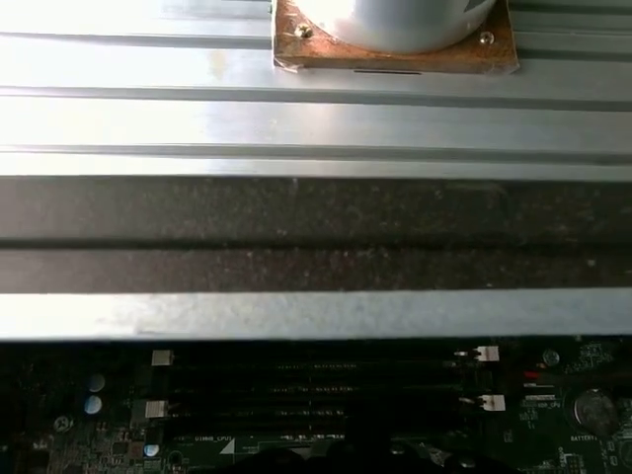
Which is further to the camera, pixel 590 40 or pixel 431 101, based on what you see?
pixel 590 40

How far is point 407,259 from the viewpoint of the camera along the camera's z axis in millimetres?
45

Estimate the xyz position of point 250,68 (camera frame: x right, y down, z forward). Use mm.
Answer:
(-43, -112, 250)

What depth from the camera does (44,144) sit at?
230mm

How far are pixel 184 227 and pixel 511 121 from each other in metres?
0.26

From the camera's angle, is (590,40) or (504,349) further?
(590,40)

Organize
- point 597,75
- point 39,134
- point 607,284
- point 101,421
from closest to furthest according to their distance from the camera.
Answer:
point 607,284 < point 101,421 < point 39,134 < point 597,75

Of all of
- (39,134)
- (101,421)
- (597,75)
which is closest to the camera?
(101,421)

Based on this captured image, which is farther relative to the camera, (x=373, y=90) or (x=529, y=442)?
(x=373, y=90)

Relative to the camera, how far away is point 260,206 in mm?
44

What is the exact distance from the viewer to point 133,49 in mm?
250

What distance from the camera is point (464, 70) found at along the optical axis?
255 mm

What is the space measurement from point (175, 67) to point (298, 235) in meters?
0.25

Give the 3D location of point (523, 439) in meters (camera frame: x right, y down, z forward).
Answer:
(0.097, 0.093, 0.181)

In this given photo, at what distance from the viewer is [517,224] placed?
0.05 m

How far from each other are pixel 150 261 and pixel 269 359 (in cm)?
14.8

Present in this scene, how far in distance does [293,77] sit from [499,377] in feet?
0.69

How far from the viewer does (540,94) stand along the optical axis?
0.844ft

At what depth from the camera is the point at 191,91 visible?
244 millimetres

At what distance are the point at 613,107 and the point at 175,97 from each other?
11.31 inches

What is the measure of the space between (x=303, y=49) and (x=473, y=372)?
0.21m

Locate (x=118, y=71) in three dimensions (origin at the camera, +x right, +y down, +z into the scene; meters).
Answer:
(-0.126, -0.108, 0.245)

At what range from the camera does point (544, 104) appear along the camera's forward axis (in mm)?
255
